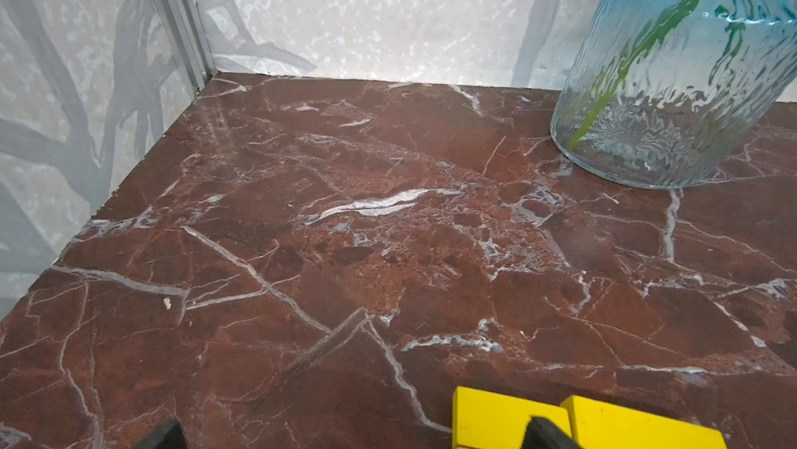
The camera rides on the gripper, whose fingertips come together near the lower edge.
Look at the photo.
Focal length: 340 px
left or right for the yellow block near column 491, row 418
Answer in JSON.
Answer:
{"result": "right"}
